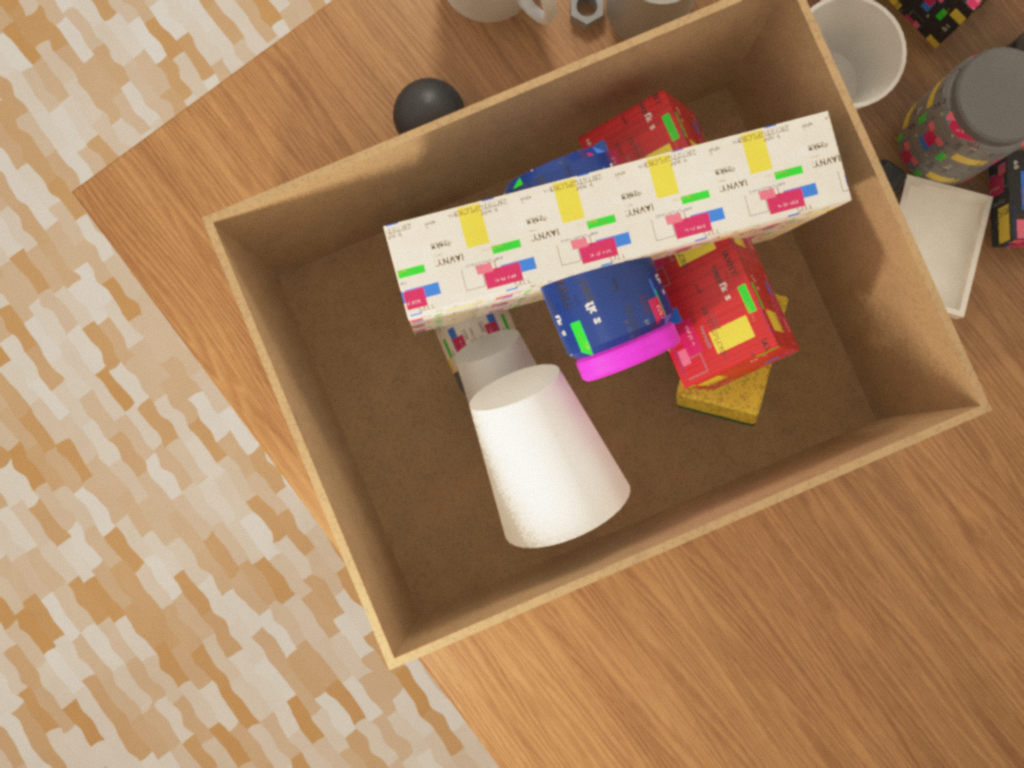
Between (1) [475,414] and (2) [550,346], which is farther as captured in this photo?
(2) [550,346]

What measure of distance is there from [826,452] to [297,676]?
2.945 feet

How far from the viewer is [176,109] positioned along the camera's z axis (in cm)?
160.1

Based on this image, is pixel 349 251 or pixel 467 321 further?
pixel 349 251

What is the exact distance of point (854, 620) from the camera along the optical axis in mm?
965

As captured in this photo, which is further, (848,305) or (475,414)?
(848,305)

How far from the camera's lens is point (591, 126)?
92.9cm

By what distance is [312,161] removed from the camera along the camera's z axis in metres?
0.988

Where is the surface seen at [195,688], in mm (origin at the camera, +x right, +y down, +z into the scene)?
(-398, 383, 1552)

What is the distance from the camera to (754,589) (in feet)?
3.172

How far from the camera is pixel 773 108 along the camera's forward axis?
903 millimetres

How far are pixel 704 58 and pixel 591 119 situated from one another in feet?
0.303

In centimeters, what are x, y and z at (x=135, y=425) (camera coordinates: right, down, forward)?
(-48.0, 5.3, 157.4)

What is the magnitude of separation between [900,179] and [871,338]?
14.4 centimetres

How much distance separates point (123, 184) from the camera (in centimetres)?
98.7

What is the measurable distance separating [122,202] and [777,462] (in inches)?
21.95

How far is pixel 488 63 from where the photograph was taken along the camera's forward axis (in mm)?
994

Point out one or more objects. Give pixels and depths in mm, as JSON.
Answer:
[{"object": "box", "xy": [614, 219], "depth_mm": 745}, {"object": "jar", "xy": [966, 119], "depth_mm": 862}]
